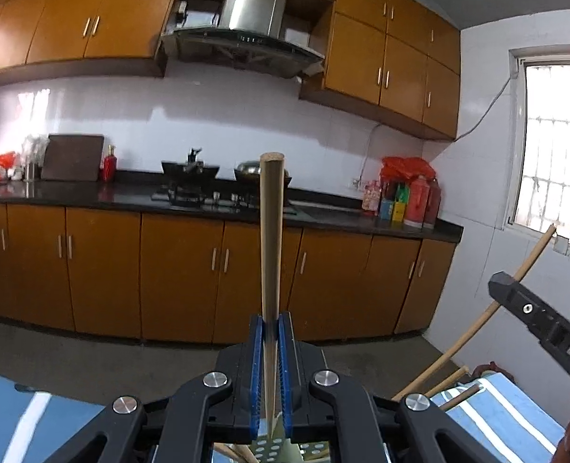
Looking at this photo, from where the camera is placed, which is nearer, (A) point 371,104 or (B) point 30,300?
(B) point 30,300

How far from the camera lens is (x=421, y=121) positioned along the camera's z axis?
171.3 cm

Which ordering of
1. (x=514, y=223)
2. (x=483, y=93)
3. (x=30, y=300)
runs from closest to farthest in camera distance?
(x=30, y=300)
(x=514, y=223)
(x=483, y=93)

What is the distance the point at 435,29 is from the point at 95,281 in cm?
269.8

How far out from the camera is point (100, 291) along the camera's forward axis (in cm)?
118.1

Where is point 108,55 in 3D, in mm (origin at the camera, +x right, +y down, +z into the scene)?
(-873, -915, 1085)

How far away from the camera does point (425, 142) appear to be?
2161 millimetres

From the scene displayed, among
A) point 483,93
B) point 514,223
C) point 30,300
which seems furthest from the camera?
point 483,93

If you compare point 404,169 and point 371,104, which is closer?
point 371,104

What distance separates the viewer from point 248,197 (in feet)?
5.087

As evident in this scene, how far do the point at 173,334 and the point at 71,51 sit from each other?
162.6 centimetres

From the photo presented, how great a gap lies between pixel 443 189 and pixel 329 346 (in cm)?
140.3

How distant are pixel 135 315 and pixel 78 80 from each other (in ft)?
4.972

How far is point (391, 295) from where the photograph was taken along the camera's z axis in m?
1.712

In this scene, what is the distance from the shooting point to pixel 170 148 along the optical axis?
1648 mm

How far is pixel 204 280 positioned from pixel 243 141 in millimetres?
923

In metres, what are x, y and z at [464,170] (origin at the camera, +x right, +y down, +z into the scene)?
(1.278, -0.446, 1.775)

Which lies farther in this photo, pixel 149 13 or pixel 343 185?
pixel 343 185

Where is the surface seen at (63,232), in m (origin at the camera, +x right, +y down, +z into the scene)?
(-1.006, -0.009, 1.061)

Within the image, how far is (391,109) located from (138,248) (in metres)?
1.621

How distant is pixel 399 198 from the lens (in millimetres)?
2028

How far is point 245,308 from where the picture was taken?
1.434 meters

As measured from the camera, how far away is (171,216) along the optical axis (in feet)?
3.978
